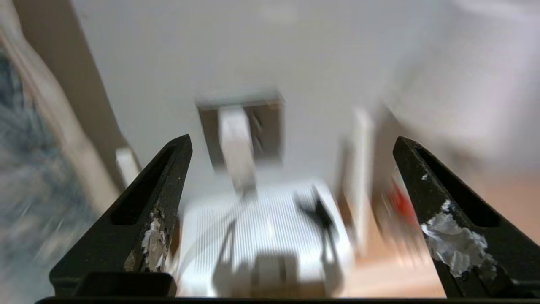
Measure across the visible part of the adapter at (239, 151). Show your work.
True size ≈ 2.9 cm
Endpoints: (222, 154), (252, 149)
Size in the image = sqrt((252 - 222)^2 + (154 - 149)^2) = 30 px
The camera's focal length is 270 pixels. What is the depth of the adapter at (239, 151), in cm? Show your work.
Depth = focal length * true size / size in the image = 270 * 2.9 / 30 = 26.1 cm
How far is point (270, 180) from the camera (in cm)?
35.3
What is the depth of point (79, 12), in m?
0.215
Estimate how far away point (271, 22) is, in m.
0.242
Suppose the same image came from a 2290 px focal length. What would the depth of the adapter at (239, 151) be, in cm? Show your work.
Depth = focal length * true size / size in the image = 2290 * 2.9 / 30 = 221.4 cm
